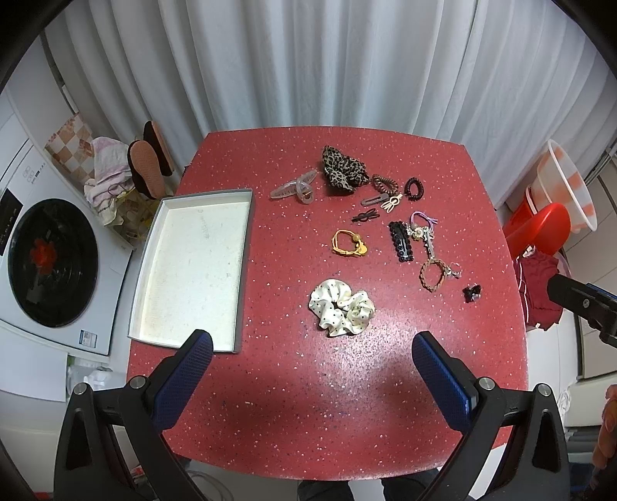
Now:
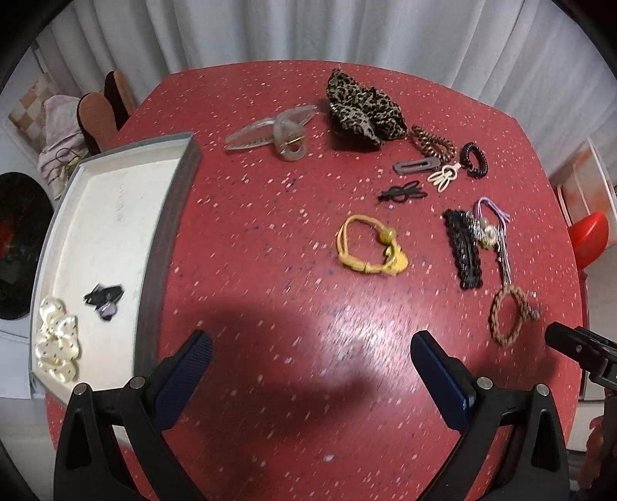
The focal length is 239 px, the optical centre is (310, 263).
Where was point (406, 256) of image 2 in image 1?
[366, 247]
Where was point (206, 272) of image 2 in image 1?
[269, 261]
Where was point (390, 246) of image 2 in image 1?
[357, 242]
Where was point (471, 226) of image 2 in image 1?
[405, 229]
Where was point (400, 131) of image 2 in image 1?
[365, 180]
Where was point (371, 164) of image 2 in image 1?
[348, 202]
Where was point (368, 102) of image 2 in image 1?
[345, 166]
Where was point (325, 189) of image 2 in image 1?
[325, 218]
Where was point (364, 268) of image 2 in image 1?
[345, 253]
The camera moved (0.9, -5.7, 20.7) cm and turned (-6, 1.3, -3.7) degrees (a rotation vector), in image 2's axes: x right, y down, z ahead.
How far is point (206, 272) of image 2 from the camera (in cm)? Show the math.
In image 1: (269, 261)
Lens distortion: too large to triangulate
Depth ≈ 18.2 cm
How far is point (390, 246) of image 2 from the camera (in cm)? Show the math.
In image 1: (357, 242)
Lens distortion: small
Corrected for the turn = (357, 242) rotated by (6, -1.3, 3.7) degrees = (354, 220)
Disparity in x = 354 - 390 = -36 px
Pixels from centre = 354 - 310 = 44 px
Depth = (focal length · move right - pixels from centre · move ahead) / disparity = (239 · 0.9 - 44 · 20.7) / (-36) = (215.1 - 910.8) / (-36) = -695.7 / (-36) = 19.3 cm
